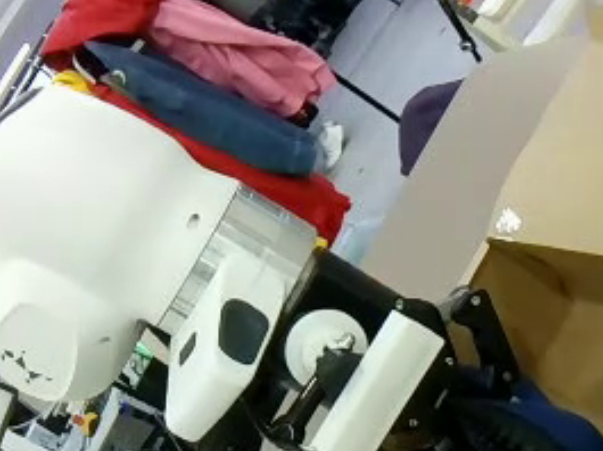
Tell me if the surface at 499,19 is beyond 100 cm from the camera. Yes
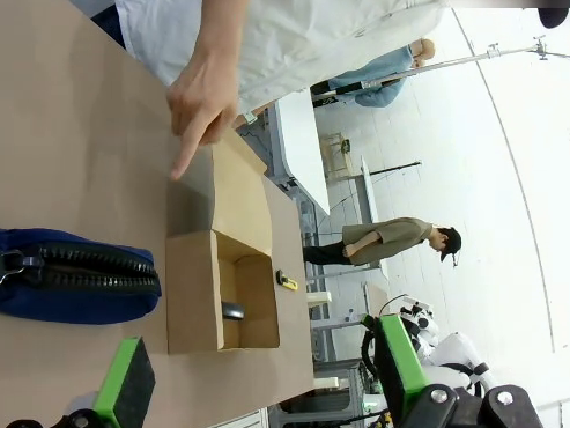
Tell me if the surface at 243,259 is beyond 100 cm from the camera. No
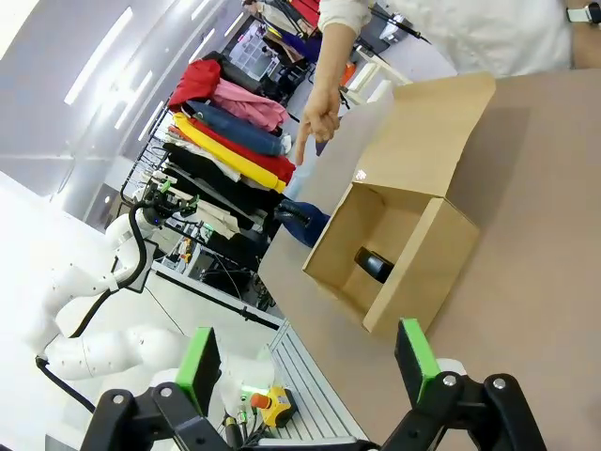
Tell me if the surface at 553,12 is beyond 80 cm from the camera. No
